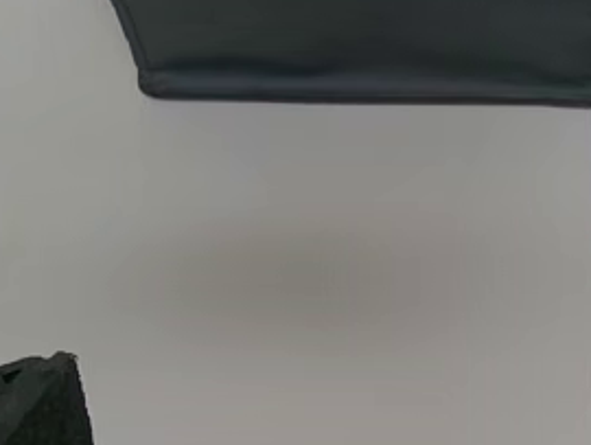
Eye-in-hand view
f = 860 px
the spot at (x=318, y=323) depth from viewpoint = 0.48 m.
depth of the spot at (x=147, y=318) = 0.50 m.
measured depth of the spot at (x=167, y=106) = 0.57 m.
the spot at (x=340, y=415) z-depth = 0.45 m.
3D dist the spot at (x=381, y=362) to the spot at (x=340, y=415) = 0.04 m.
